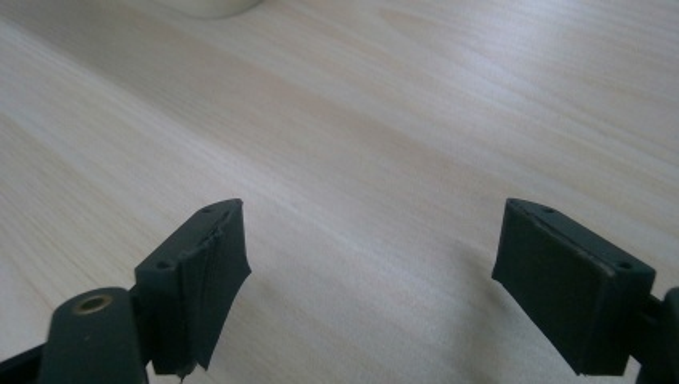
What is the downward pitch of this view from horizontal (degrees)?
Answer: about 61 degrees
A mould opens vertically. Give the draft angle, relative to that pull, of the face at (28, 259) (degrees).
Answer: about 90 degrees
